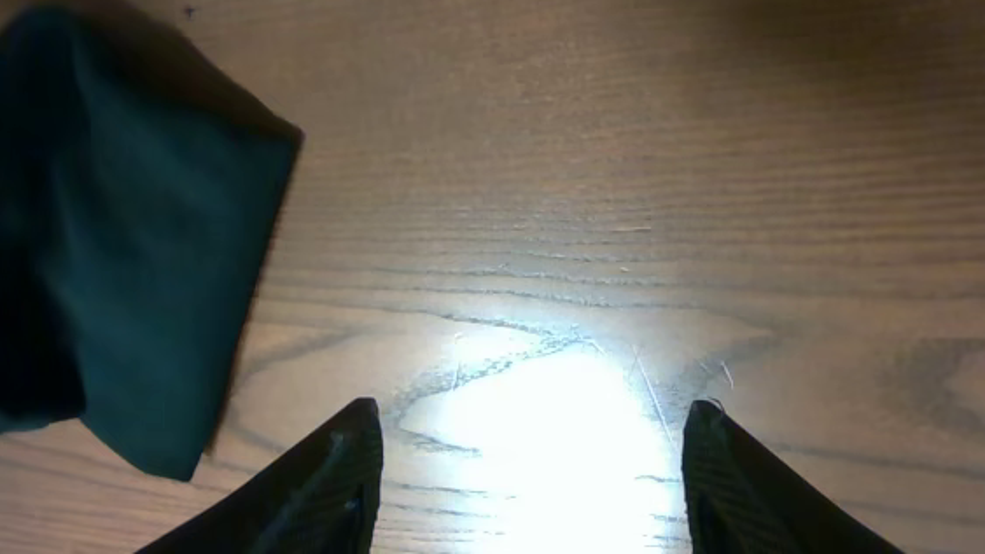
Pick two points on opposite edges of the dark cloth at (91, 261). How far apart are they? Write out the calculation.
Real span ≈ 18.7 cm
Opposite edges: (44, 424), (144, 85)
Apparent span = sqrt((144 - 44)^2 + (424 - 85)^2) = 353 px
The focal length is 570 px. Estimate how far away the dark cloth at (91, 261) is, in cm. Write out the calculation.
Distance from the camera = focal length * real span / apparent span = 570 * 18.7 / 353 = 30.2 cm
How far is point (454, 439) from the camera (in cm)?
27.2
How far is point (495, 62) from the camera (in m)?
0.247
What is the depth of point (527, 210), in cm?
25.1
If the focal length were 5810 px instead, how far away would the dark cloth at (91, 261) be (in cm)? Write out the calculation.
Distance from the camera = focal length * real span / apparent span = 5810 * 18.7 / 353 = 307.8 cm
